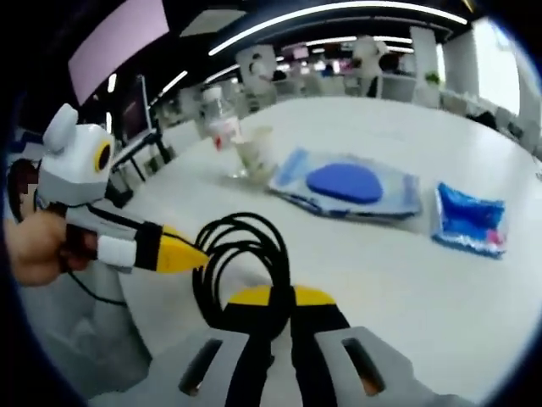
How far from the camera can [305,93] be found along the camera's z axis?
2455mm

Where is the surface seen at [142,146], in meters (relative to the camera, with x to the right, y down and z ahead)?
(-0.555, -0.245, 0.540)

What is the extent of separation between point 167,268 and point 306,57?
3.684m

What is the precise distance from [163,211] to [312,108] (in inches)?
27.59

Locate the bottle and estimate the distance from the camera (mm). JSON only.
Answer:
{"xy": [221, 127], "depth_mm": 274}

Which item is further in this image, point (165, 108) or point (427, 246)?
point (165, 108)

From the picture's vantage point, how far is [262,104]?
9.560 ft

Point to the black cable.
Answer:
[241,250]

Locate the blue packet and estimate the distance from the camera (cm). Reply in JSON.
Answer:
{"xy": [347, 186], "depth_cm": 22.6}

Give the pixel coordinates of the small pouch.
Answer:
(470, 219)

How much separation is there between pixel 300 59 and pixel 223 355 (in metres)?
3.766

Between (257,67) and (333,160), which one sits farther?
(257,67)

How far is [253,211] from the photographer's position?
250 mm

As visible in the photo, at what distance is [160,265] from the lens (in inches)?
4.37

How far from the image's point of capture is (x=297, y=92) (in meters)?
2.468

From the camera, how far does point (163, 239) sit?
11.8 centimetres

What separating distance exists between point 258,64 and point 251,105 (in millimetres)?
1150

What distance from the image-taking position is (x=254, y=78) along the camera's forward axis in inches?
100.52

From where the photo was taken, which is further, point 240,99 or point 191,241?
point 240,99

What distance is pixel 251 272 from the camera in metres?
0.176

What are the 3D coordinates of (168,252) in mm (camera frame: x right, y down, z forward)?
(-85, 35, 114)
